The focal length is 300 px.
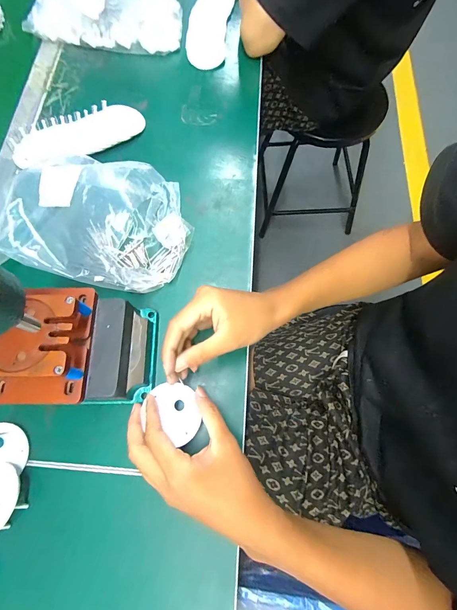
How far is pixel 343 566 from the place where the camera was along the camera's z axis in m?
0.255

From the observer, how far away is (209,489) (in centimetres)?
25.3

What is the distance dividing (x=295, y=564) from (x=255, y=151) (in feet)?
1.601

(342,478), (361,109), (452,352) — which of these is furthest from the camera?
(361,109)

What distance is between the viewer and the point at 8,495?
29.2 centimetres

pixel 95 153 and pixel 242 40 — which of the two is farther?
pixel 242 40

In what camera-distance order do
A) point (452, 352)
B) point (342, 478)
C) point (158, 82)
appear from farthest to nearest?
point (158, 82), point (342, 478), point (452, 352)

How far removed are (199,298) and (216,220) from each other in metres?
0.159

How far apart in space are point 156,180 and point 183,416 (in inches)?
11.50

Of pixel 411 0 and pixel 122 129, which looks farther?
pixel 411 0

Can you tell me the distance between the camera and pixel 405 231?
0.382 metres

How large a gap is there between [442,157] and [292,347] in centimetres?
31.7

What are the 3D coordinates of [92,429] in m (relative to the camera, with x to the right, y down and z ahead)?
(-0.153, 0.139, 0.336)

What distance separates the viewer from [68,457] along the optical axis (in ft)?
1.045

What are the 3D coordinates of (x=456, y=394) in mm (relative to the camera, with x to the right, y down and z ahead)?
(198, 78, 266)

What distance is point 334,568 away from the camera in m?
0.252

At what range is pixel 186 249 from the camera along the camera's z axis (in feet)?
1.268

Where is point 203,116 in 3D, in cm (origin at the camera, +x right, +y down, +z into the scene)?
(-4.0, -29.3, 47.3)

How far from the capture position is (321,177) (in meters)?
1.378

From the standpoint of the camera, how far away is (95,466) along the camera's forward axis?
0.315 metres

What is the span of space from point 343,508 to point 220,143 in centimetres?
54.5

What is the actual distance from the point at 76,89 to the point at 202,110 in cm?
20.6

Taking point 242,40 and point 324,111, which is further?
point 324,111
